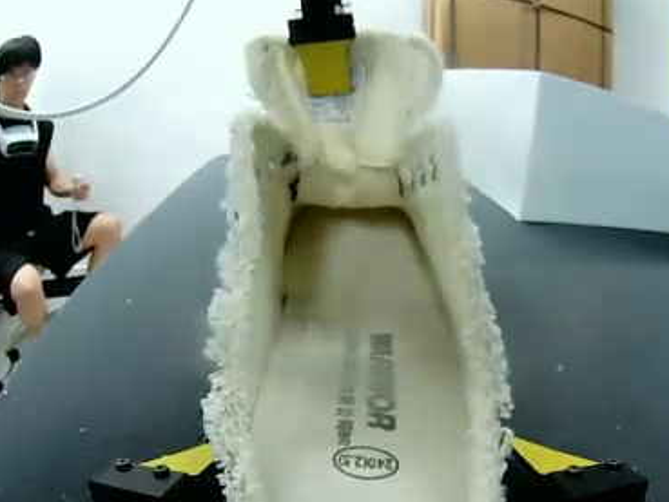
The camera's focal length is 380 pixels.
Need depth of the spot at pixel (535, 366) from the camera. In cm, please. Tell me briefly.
15.4 centimeters.

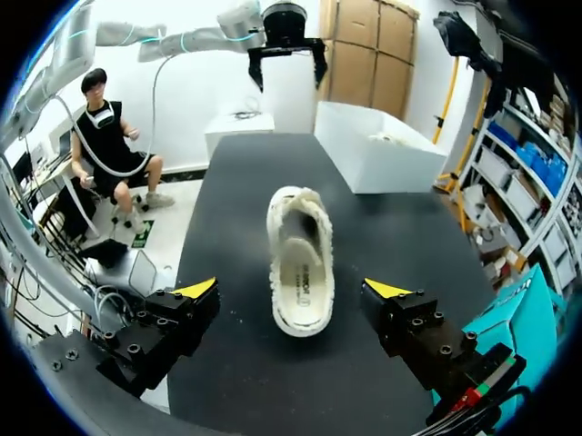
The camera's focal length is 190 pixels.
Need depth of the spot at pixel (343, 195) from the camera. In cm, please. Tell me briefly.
43.7 centimeters.

